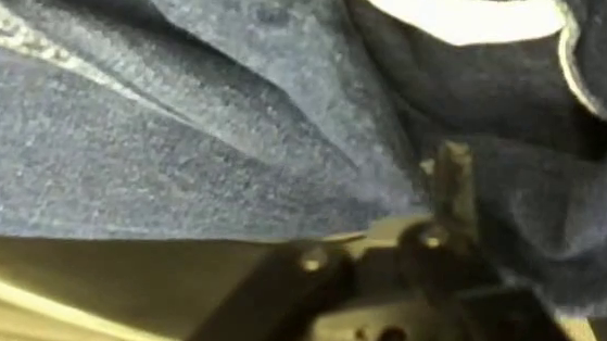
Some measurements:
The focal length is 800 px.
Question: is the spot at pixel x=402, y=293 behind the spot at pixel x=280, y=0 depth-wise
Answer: No.

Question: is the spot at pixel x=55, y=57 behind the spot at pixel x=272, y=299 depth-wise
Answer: Yes.

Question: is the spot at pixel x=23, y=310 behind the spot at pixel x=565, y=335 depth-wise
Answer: Yes.

